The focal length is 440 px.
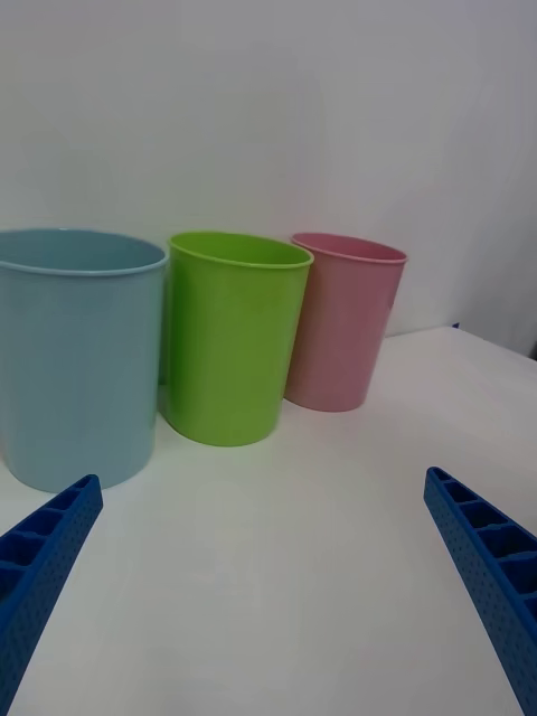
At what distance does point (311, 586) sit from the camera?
1.168ft

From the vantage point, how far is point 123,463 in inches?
16.45

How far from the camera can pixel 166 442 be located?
500 millimetres

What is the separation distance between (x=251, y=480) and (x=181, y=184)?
0.360 meters

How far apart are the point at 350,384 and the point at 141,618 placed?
39.6cm

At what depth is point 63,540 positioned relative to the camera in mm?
119

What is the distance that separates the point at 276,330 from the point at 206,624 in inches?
10.98

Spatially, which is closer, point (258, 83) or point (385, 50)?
point (258, 83)

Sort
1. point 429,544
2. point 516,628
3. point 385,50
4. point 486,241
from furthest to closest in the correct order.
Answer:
point 486,241 > point 385,50 > point 429,544 > point 516,628

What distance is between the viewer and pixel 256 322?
1.492 feet

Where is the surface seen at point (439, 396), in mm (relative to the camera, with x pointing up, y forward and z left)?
(-59, 719, -282)

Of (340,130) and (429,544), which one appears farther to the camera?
(340,130)

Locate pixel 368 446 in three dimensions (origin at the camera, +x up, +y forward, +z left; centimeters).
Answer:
(-11.0, 55.6, -12.9)

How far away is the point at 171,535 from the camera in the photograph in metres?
0.379

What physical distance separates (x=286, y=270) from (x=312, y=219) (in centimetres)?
27.2

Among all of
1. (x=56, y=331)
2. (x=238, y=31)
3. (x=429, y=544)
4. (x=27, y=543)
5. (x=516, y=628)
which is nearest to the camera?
(x=516, y=628)

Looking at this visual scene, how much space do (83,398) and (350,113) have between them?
0.554 meters

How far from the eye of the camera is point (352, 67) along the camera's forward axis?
60.7 cm

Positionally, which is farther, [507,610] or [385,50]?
[385,50]

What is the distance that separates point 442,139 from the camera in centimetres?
78.3

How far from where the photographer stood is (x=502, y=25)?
75.1 cm

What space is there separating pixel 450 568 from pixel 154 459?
0.306 meters

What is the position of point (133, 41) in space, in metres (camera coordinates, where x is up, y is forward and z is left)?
(0.323, 0.442, 0.135)
